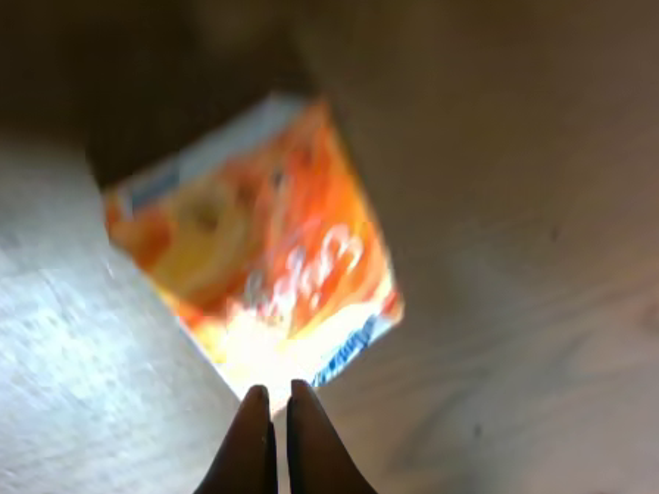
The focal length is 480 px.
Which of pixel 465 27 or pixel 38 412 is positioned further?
pixel 465 27

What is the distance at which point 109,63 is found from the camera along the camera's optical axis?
100 millimetres

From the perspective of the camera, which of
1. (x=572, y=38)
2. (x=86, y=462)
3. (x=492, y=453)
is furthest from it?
(x=492, y=453)

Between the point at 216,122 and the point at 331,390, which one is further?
the point at 331,390

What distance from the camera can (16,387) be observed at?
4.58 inches

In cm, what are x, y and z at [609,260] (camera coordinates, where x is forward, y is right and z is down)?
(24.7, 13.4, 0.7)

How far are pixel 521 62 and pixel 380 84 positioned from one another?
56 mm

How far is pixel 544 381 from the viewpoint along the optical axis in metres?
0.27

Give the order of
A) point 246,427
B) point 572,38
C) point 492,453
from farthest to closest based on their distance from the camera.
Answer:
point 492,453, point 572,38, point 246,427

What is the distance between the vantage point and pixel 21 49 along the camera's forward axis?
0.09 m

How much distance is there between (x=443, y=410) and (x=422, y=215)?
0.11 metres

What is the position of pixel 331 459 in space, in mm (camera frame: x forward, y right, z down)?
(66, 0, 29)

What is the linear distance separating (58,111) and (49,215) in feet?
0.08

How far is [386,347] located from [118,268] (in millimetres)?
108

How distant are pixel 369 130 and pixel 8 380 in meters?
0.12

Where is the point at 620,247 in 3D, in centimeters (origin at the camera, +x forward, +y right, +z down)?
(24.7, 13.8, 0.0)

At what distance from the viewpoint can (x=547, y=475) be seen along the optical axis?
0.32m

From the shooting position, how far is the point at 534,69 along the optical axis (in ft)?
0.55

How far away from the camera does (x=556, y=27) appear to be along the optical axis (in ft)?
0.55

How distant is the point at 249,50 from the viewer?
115 millimetres

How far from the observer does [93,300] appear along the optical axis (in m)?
0.12

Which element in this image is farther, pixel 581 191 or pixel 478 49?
pixel 581 191

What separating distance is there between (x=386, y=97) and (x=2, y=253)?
110 mm
